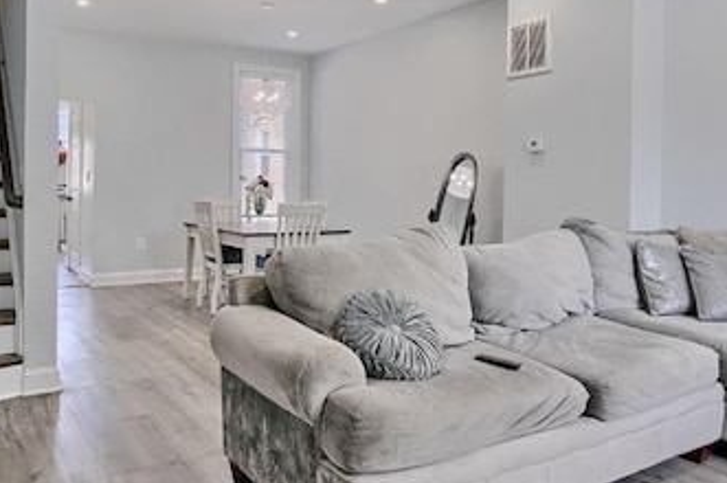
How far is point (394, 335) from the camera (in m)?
2.036
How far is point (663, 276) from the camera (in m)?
3.111
